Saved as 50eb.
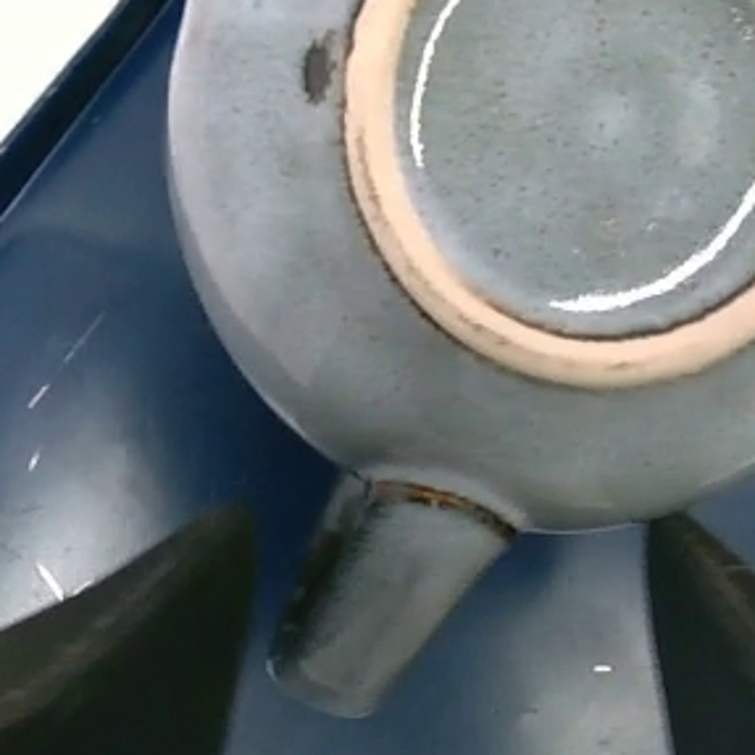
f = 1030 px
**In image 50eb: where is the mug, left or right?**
Right

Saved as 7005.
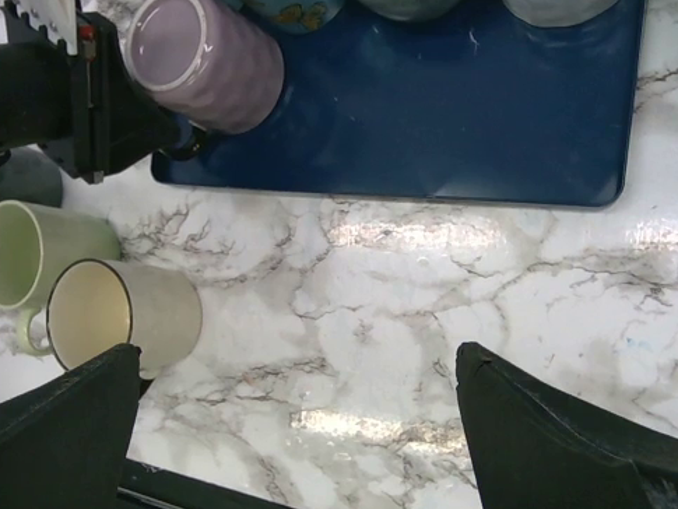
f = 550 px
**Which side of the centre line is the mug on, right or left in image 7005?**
Left

